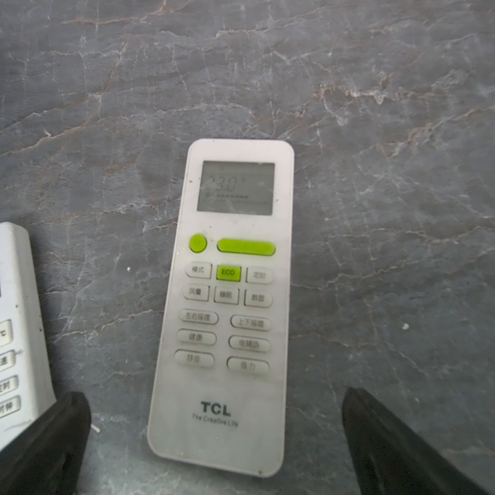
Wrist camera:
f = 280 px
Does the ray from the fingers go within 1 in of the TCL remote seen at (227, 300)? Yes.
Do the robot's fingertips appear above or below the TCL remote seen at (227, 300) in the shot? The robot's fingertips appear below the TCL remote seen at (227, 300) in the shot.
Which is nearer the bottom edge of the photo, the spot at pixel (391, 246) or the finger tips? The finger tips are nearer the bottom of the photo than the spot at pixel (391, 246).
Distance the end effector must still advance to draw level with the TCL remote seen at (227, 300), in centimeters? Close to 3.7 cm.
